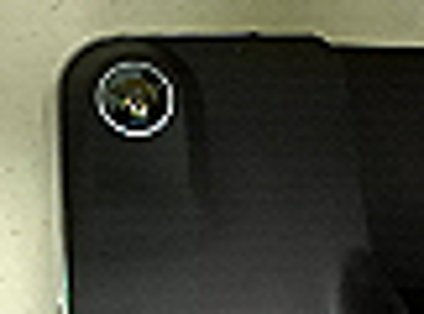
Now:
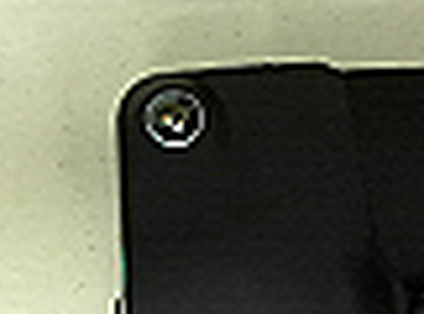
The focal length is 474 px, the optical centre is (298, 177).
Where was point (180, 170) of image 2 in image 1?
[141, 165]
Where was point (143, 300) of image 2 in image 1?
out of view
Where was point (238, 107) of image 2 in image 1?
[214, 87]
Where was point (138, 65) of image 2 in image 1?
[74, 10]
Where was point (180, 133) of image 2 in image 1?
[143, 119]
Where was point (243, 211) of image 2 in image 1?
[219, 219]
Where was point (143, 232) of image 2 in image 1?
[92, 245]
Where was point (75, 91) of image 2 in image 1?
out of view
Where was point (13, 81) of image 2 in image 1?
out of view
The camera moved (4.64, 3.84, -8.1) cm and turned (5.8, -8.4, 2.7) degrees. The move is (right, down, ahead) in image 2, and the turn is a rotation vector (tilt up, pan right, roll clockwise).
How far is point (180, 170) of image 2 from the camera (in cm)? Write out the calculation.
Same point in image 1: (141, 165)
Lens distortion: small
Without the rotation = (141, 165) rotated by (-5.8, 8.4, -2.7) degrees = (215, 218)
Disparity in y = 218 - 170 = 48 px
Pixels from centre = 218 - 177 = 41 px
Depth = (focal length * move down - pixels from centre * move ahead) / disparity = (474 * 3.84 - 41 * (-8.1)) / 48 = (1820.16 - (-332.1)) / 48 = 2152.26 / 48 = 44.8 cm
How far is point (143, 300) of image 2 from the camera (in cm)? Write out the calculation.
Same point in image 1: out of view, so can't triangulate
Depth: about 41.3 cm
